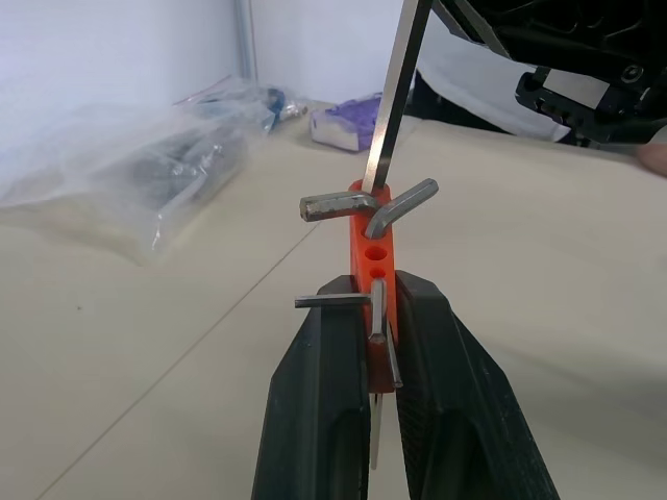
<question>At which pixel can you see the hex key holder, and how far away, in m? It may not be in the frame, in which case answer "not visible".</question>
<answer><370, 245>, 0.08 meters</answer>
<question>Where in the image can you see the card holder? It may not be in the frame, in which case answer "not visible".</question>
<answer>not visible</answer>
